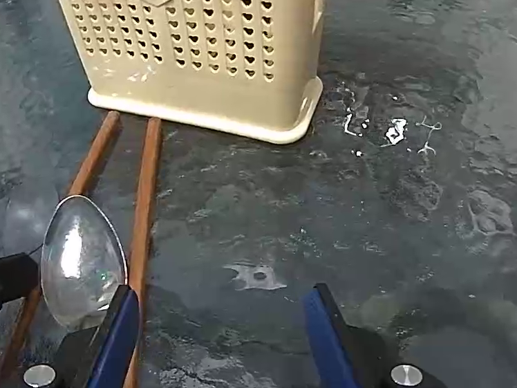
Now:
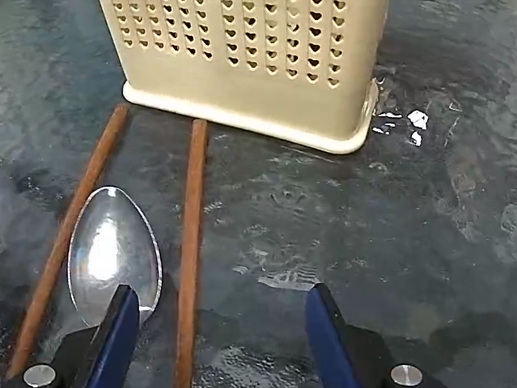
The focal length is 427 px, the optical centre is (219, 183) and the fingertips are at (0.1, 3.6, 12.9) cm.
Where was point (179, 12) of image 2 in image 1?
[131, 20]
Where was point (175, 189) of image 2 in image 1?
[132, 183]
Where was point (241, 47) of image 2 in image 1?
[186, 49]
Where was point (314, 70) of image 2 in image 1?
[251, 67]
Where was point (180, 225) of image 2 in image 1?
[134, 213]
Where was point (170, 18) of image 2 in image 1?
[124, 26]
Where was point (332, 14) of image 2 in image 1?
[261, 15]
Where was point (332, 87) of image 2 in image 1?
[269, 81]
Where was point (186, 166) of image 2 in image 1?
[142, 160]
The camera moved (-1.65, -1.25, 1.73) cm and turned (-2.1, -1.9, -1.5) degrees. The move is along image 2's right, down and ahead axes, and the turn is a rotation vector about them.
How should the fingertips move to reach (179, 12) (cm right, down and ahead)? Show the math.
Same point in image 1: (131, 20)
Lens distortion: too large to triangulate
Depth ≈ 17.3 cm
Right of the camera ≈ -1.8 cm
Down from the camera ≈ -7.4 cm
From the fingertips = (right, down, depth) − fingertips = (-1.8, -7.4, 17.3) − (0.1, 3.6, 12.9) = (-1.9, -11.0, 4.4) cm
Between the fingers? no
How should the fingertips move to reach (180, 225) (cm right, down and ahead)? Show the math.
Same point in image 1: (134, 213)
Lens distortion: small
Without the rotation = (134, 213) rotated by (2.1, 1.9, 1.5) degrees = (148, 195)
Shift in x = 148 − 180 = -32 px
Pixels from centre = 148 − 219 = -71 px
Depth = (focal length × move right − pixels from centre × move ahead) ÷ shift = (427 × (-1.65) − (-71) × 1.73) ÷ (-32) = (-704.55 − (-122.83)) ÷ (-32) = -581.72 ÷ (-32) = 18.2 cm
Right of the camera = (x − centre x) × depth ÷ focal length = (180 − 219) × 18.2 ÷ 427 = -1.7 cm
Down from the camera = (y − centre y) × depth ÷ focal length = (225 − 183) × 18.2 ÷ 427 = 1.8 cm
From the fingertips = (right, down, depth) − fingertips = (-1.7, 1.8, 18.2) − (0.1, 3.6, 12.9) = (-1.8, -1.8, 5.3) cm
Between the fingers? no
